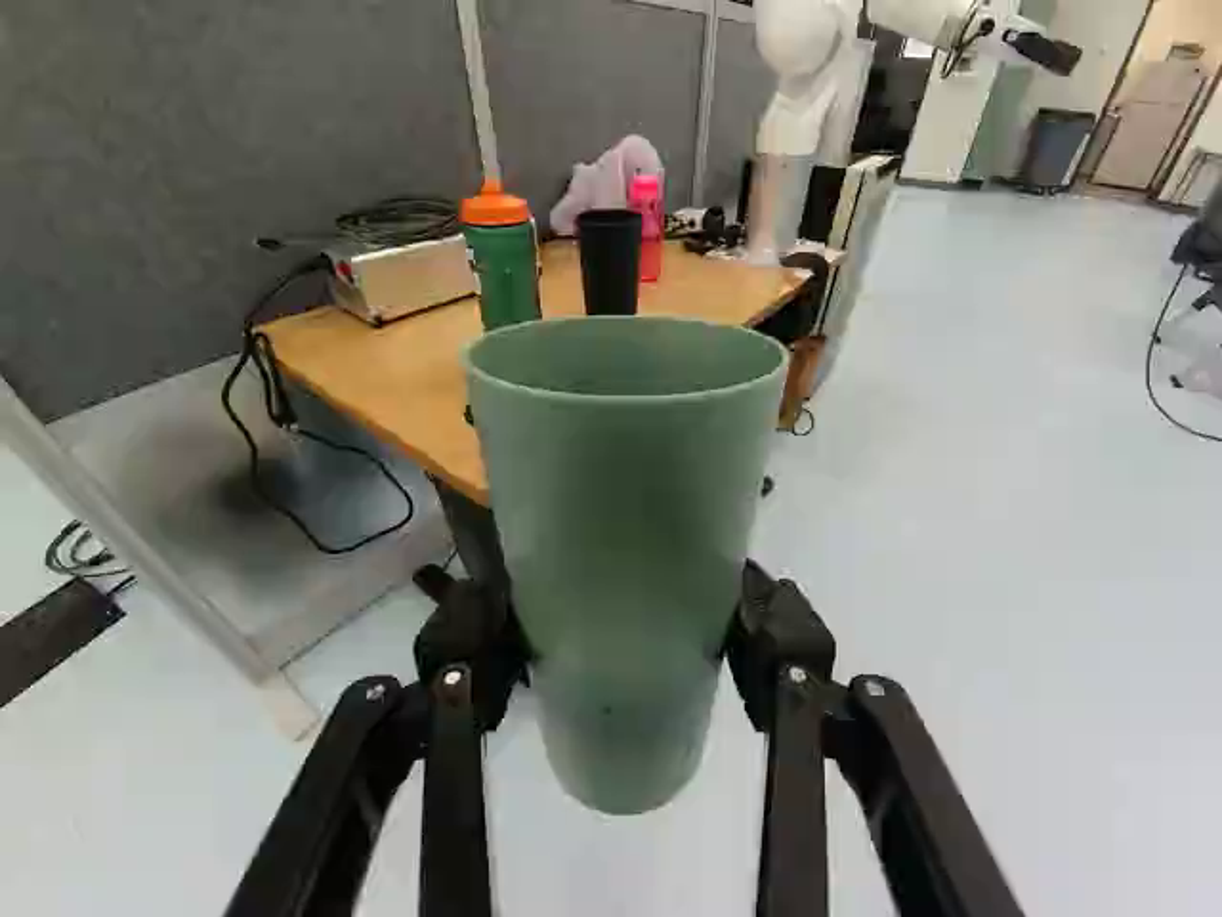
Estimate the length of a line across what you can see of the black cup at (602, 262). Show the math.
Real size ~ 7.2 cm
Edge pixels: (581, 262), (638, 262)
Apparent size = 638 - 581 = 57 px
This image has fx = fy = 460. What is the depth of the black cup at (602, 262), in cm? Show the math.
Distance from the camera = focal length * real size / apparent size = 460 * 7.2 / 57 = 58.1 cm
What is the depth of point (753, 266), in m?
0.935
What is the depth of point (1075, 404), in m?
1.793
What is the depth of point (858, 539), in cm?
122.9
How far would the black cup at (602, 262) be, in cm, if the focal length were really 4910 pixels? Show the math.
Distance from the camera = focal length * real size / apparent size = 4910 * 7.2 / 57 = 620.2 cm
